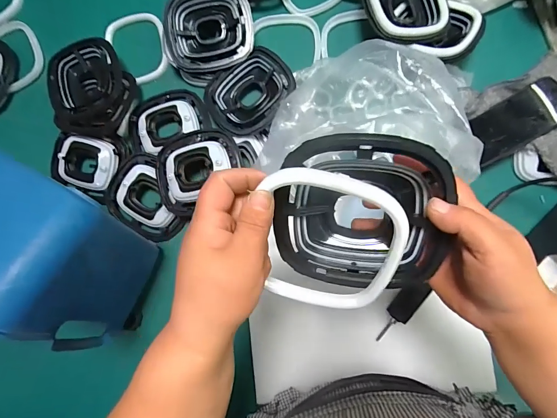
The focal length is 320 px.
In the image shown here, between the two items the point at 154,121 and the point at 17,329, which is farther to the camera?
the point at 154,121

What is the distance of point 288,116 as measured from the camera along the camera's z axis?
51.7 centimetres

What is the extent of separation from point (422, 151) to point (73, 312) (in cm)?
39.2

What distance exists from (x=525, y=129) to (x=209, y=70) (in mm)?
497

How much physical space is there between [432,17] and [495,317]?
46.3cm

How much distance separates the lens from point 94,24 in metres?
0.729

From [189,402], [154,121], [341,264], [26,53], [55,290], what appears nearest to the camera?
[189,402]

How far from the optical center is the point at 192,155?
510 mm

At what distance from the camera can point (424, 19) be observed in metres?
0.508

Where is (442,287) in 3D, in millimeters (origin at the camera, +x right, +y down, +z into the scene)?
(141, 68, 279)

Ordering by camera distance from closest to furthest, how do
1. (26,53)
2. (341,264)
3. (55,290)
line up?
(341,264) < (55,290) < (26,53)

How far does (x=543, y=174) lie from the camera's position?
0.479 meters

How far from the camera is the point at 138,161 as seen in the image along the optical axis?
558 millimetres

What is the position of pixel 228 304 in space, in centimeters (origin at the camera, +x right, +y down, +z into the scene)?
(-3.3, 6.4, 21.5)

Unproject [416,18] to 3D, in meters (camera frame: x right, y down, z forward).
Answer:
(0.220, -0.303, 0.514)

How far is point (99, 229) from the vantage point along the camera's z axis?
355 millimetres

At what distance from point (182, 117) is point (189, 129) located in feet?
0.074

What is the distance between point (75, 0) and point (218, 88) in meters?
0.472

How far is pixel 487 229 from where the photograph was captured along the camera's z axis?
0.222 metres

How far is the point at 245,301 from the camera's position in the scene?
0.726 feet

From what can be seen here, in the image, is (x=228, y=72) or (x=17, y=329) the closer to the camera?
(x=17, y=329)

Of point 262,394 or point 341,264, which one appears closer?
point 341,264

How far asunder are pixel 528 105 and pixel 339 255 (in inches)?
16.96
